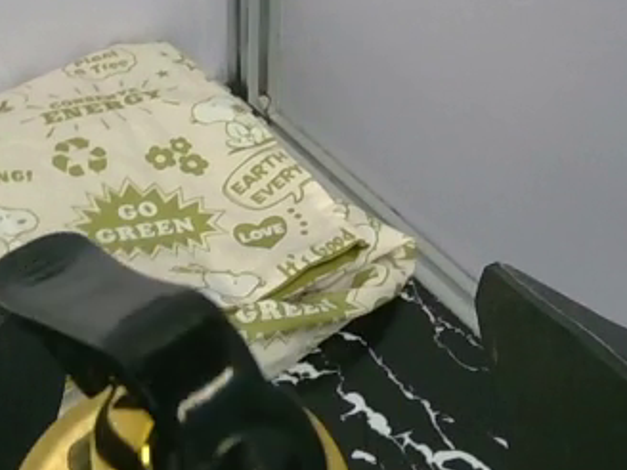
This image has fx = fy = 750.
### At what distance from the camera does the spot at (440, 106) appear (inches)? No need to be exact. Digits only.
18

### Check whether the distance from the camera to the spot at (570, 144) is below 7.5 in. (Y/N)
N

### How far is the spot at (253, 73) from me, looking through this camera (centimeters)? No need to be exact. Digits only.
58

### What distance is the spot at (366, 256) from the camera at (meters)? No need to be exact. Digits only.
0.42

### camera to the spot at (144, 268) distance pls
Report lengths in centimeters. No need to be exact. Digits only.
38

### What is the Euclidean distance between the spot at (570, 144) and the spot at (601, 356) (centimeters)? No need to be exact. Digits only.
32

